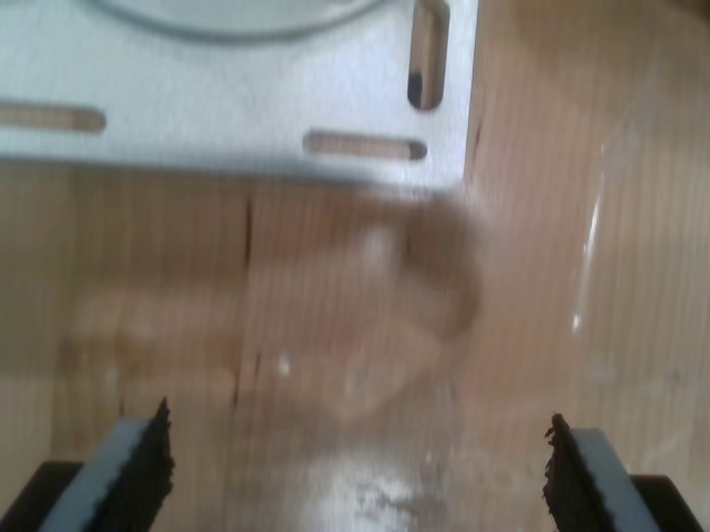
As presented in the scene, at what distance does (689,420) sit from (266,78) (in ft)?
0.505

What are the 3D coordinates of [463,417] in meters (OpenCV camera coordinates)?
(0.027, 0.042, 0.184)

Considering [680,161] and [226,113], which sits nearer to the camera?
[226,113]

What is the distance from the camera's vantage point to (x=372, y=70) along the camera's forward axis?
16.7cm

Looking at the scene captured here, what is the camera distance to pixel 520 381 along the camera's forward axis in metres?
0.187

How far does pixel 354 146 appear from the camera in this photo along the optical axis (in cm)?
16.9

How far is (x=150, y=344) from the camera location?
0.166m

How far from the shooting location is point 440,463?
0.184 m

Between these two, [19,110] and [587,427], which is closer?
[19,110]

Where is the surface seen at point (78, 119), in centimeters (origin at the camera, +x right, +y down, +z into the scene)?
(-6.5, -3.3, 15.5)

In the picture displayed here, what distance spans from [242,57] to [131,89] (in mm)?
26

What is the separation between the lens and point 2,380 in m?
0.161

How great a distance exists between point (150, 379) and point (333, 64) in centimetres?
8.9

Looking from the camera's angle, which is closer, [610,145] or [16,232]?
[16,232]

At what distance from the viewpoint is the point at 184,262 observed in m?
0.166

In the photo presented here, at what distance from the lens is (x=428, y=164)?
0.172 m

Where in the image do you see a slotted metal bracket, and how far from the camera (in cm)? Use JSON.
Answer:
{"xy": [279, 100], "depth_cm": 16.3}
